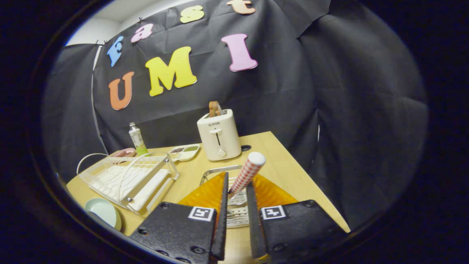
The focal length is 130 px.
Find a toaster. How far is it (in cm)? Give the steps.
Location: (219, 136)
Edge pixels: (201, 140), (237, 131)
Size in the image = sqrt((237 - 201)**2 + (140 - 131)**2) = 37 px
Real size ~ 12.2 cm
Distance = focal length * real size / size in the image = 130 * 12.2 / 37 = 42.9 cm
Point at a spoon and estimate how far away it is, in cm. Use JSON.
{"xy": [247, 173], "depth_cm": 8.8}
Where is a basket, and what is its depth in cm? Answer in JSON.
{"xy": [235, 207], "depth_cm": 18.5}
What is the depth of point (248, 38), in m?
0.648
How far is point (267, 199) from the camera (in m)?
0.082
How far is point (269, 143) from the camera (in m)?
0.512
